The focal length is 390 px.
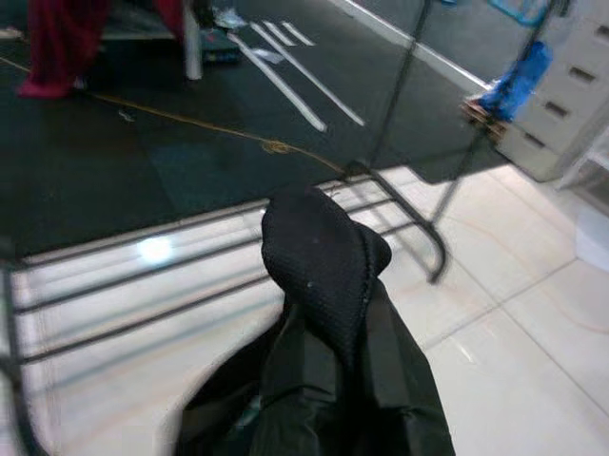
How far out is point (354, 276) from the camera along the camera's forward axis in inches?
2.95

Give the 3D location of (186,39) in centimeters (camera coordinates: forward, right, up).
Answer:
(140.6, -44.5, 69.2)

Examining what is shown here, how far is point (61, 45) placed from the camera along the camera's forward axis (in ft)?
3.760

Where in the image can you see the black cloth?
(321, 255)

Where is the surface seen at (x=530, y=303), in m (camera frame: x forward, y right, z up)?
(1.074, 0.620, -0.211)

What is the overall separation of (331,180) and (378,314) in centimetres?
119.7

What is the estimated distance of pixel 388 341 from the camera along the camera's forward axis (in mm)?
66

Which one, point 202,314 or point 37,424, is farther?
point 202,314

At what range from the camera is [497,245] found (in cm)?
121.6

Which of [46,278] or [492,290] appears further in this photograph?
[492,290]

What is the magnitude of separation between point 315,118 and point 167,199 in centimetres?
71.8

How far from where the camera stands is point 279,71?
67.90 inches

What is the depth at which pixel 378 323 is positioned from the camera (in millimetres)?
69

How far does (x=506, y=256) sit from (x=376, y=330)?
4.193 feet

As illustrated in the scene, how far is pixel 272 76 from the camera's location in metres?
1.682

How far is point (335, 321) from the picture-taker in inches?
2.65

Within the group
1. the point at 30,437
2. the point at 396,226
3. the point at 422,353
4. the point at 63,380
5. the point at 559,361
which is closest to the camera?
the point at 422,353

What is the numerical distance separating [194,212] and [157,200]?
0.106 m
